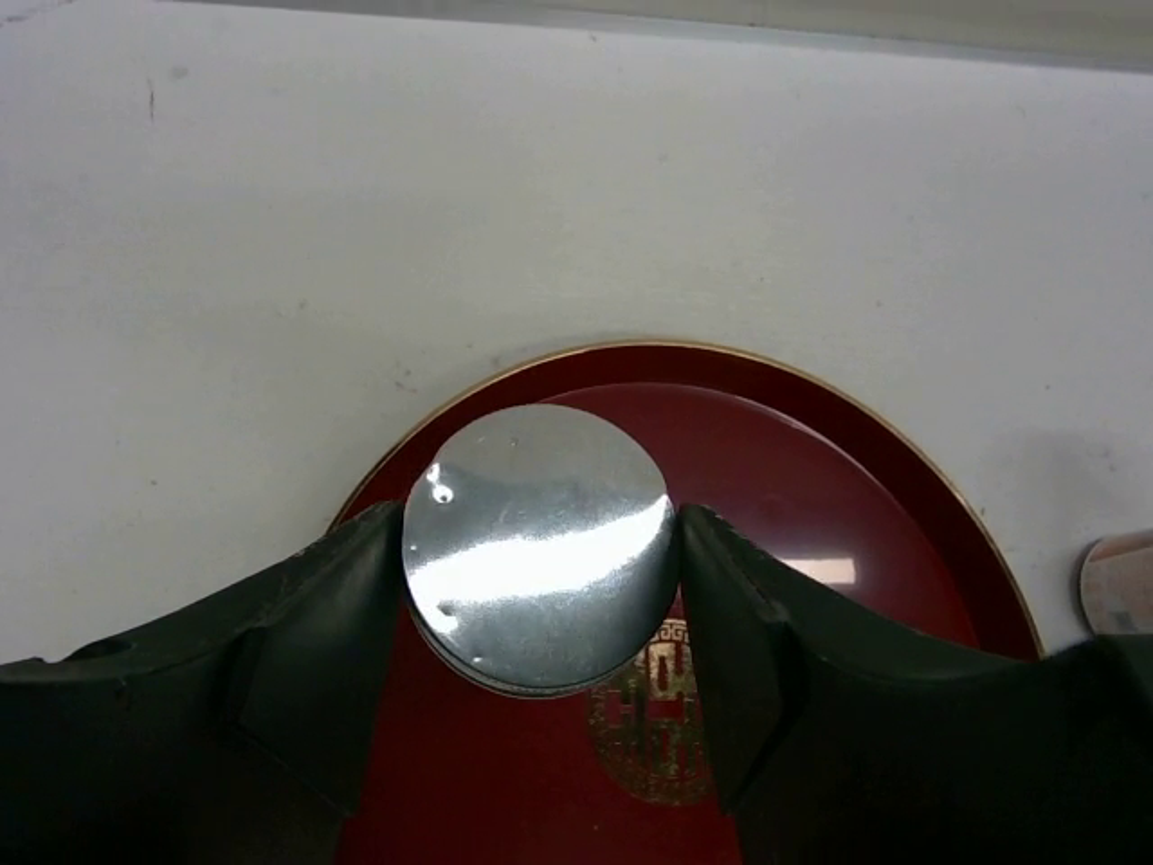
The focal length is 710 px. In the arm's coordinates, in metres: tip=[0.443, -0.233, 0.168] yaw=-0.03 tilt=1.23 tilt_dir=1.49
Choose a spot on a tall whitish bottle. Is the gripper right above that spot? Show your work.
Tall whitish bottle: pixel (537, 539)
Where the gripper would land: (540, 520)
Error right in the image ≈ -0.002 m
Error up in the image ≈ -0.008 m
Image right, in the arm's axes = (cos(yaw), sin(yaw)) = (cos(-0.03), sin(-0.03)) = (1.000, -0.030)
Image up, in the arm's axes = (-sin(yaw), cos(yaw)) = (0.030, 1.000)
Move = error right * image right + error up * image up = -0.002 * (1.000, -0.030) + (-0.008) * (0.030, 1.000) = (-0.002, -0.008) m
Target = tip + move = (0.443, -0.233) + (-0.002, -0.008) = (0.441, -0.241) m
Distance to move = sqrt((-0.002)^2 + (-0.008)^2) = 0.008 m
Lined up (within 0.02 m)? 0.008 < 0.02, so yes
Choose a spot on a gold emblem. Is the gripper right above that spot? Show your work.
Gold emblem: pixel (649, 730)
Where the gripper would land: (540, 520)
Error right in the image ≈ 0.060 m
Error up in the image ≈ -0.049 m
Image right, in the arm's axes = (cos(yaw), sin(yaw)) = (cos(-0.03), sin(-0.03)) = (1.000, -0.030)
Image up, in the arm's axes = (-sin(yaw), cos(yaw)) = (0.030, 1.000)
Move = error right * image right + error up * image up = 0.060 * (1.000, -0.030) + (-0.049) * (0.030, 1.000) = (0.059, -0.051) m
Target = tip + move = (0.443, -0.233) + (0.059, -0.051) = (0.502, -0.284) m
Distance to move = sqrt(0.059^2 + (-0.051)^2) = 0.078 m
Lined up (within 0.02 m)? 0.078 >= 0.02, so no
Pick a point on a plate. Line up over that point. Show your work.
Plate: pixel (847, 523)
Where the gripper would land: (540, 520)
Error right in the image ≈ 0.153 m
Error up in the image ≈ 0.036 m
Image right, in the arm's axes = (cos(yaw), sin(yaw)) = (cos(-0.03), sin(-0.03)) = (1.000, -0.030)
Image up, in the arm's axes = (-sin(yaw), cos(yaw)) = (0.030, 1.000)
Move = error right * image right + error up * image up = 0.153 * (1.000, -0.030) + 0.036 * (0.030, 1.000) = (0.154, 0.031) m
Target = tip + move = (0.443, -0.233) + (0.154, 0.031) = (0.597, -0.202) m
Distance to move = sqrt(0.154^2 + 0.031^2) = 0.157 m
Lined up already (within 0.02 m)? 0.157 >= 0.02, so no
